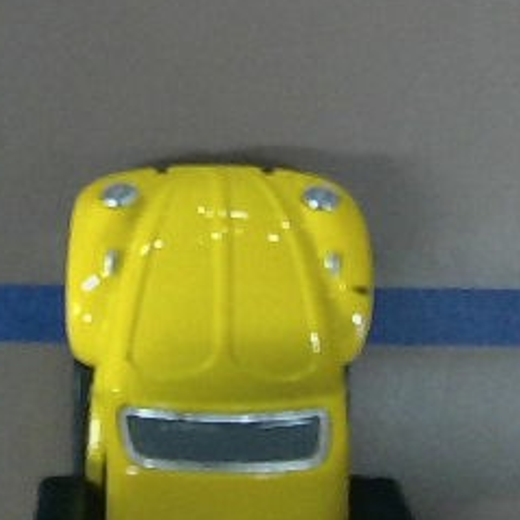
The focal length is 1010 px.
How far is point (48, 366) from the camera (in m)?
0.179
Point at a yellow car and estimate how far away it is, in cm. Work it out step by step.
Pixel: (218, 281)
Edges: (85, 425), (344, 425)
Size in pixels = 344 - 85 = 259 px
Real size ≈ 3.8 cm
Distance from the camera = focal length * real size / size in pixels = 1010 * 3.8 / 259 = 14.8 cm
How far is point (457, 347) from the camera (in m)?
0.180
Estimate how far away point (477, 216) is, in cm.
18.0
